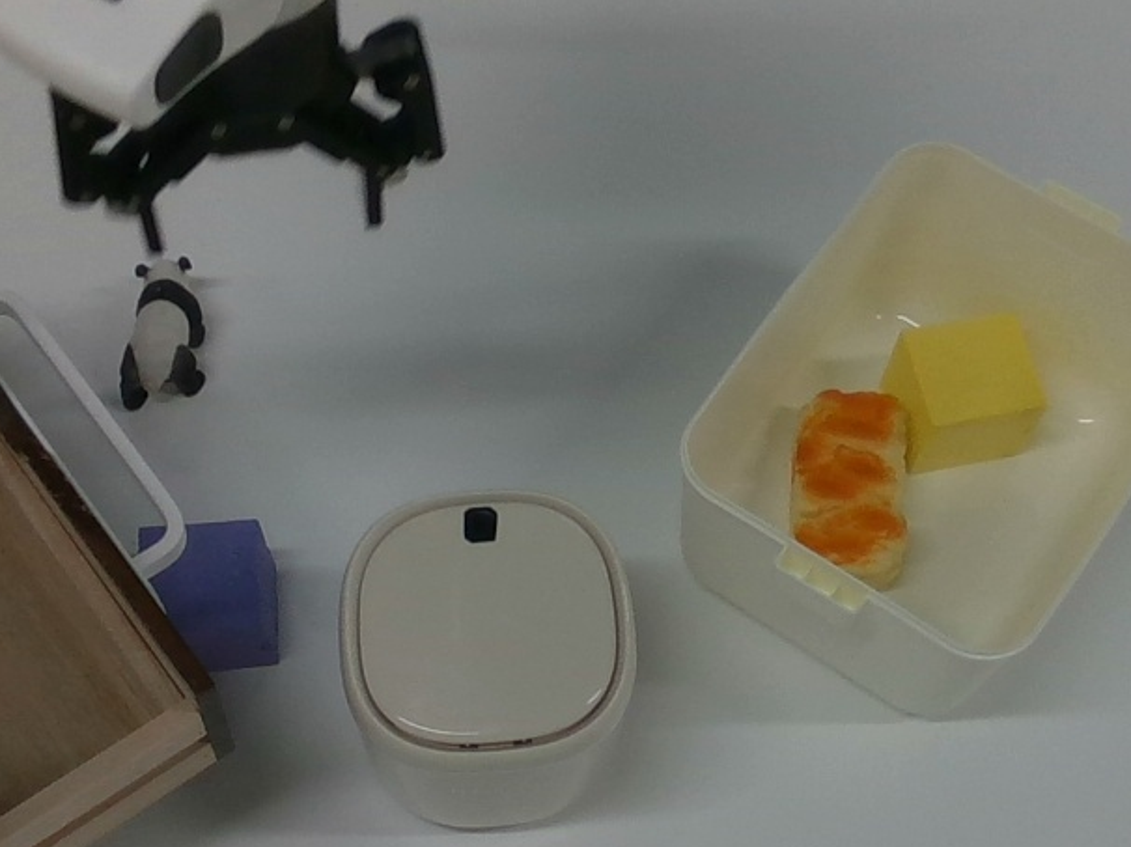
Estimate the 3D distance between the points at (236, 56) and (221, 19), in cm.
4.3
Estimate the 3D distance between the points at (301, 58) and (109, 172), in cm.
12.1
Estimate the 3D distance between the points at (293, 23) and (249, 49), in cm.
1.8
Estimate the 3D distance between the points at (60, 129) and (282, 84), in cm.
9.2
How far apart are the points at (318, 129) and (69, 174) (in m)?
0.096
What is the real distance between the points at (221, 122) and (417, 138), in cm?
9.7
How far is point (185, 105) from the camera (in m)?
0.584
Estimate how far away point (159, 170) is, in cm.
63.7
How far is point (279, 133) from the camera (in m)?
0.628
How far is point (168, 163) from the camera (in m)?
0.633
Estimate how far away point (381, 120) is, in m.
0.676
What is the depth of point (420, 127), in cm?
65.5
